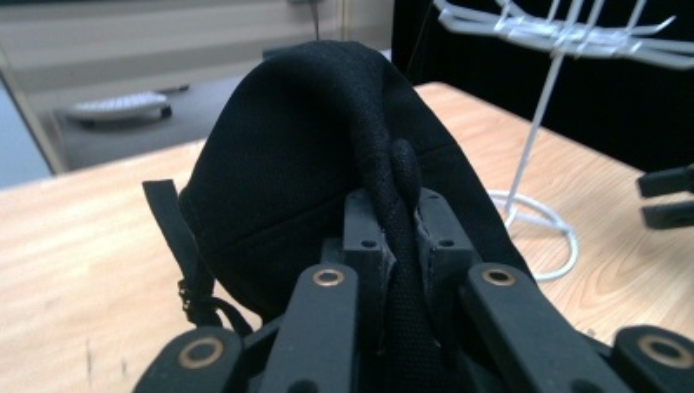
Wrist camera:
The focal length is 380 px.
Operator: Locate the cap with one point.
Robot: column 322, row 134
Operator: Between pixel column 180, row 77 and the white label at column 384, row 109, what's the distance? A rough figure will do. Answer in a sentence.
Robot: I don't see a white label.
